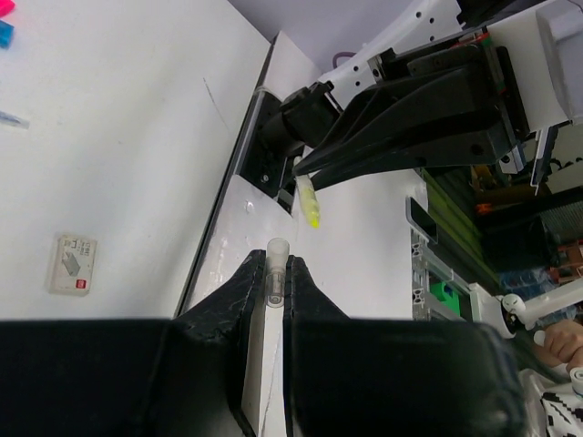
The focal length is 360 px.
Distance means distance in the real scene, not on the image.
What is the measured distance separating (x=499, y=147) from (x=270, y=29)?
2.195 feet

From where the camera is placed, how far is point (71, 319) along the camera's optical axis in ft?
1.082

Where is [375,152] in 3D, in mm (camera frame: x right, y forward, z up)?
(52, 220, 43)

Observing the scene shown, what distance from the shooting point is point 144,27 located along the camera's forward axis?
49.8cm

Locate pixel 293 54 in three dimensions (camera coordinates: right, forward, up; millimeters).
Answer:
(5, 741, 348)

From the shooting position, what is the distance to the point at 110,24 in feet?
1.511

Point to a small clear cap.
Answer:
(277,258)

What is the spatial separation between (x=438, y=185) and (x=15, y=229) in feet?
12.505

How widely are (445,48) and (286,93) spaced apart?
0.517 metres

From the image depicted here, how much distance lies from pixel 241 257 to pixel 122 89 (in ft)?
0.856

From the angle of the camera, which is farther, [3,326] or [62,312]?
[62,312]

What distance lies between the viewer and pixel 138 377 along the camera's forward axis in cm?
3.1

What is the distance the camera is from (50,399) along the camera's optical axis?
30 mm

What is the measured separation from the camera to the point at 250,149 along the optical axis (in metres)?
0.554

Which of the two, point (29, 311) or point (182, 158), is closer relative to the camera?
point (29, 311)

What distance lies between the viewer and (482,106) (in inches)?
6.95

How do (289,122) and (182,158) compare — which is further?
(289,122)

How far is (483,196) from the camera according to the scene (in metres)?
4.374
